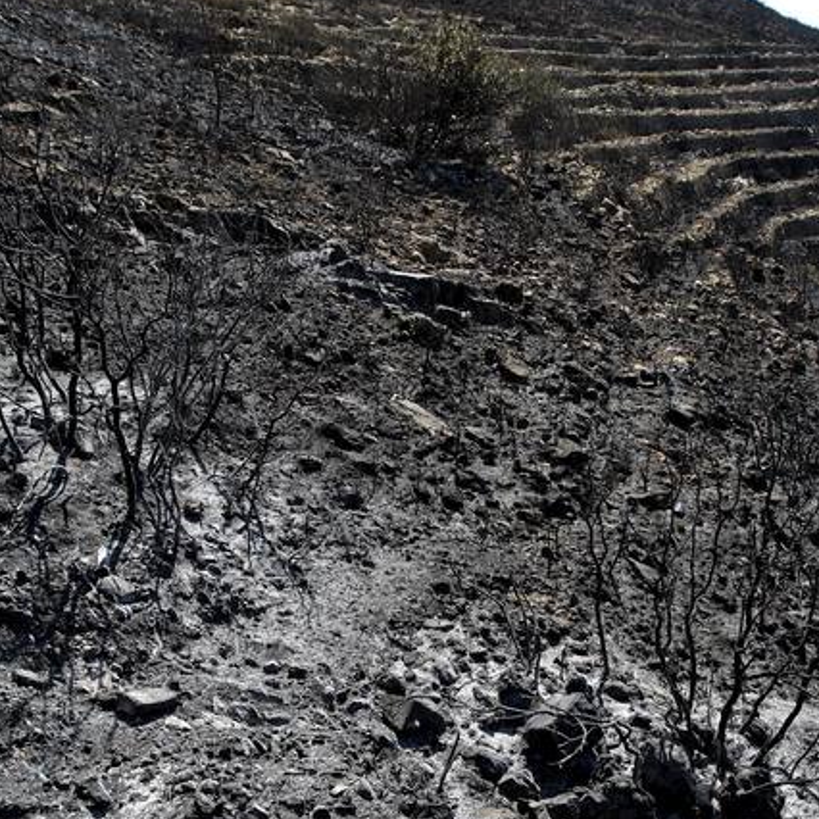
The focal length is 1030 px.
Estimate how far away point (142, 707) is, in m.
4.125
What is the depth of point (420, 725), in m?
4.484
